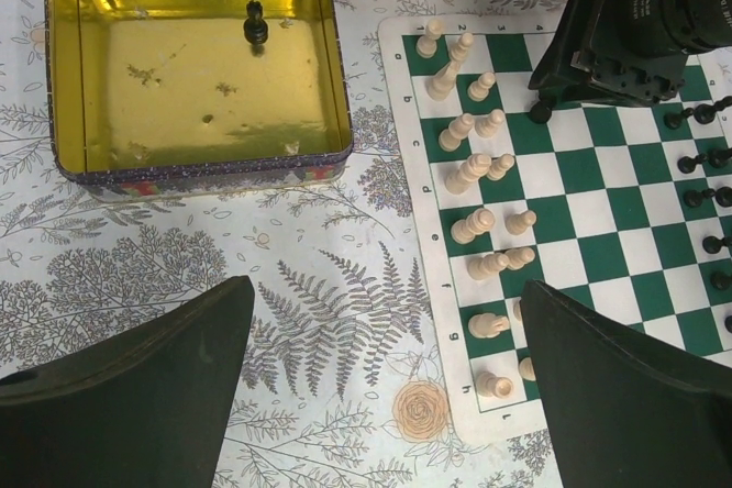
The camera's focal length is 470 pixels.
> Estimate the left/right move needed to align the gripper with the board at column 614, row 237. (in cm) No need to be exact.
Right by 18 cm
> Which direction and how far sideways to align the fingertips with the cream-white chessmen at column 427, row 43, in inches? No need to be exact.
Right by 1 in
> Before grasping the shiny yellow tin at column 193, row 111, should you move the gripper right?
No
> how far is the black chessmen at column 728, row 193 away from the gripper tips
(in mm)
400 mm
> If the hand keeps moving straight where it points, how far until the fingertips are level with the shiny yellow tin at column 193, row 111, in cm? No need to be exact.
19 cm
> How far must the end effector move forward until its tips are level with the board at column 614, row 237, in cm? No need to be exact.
16 cm
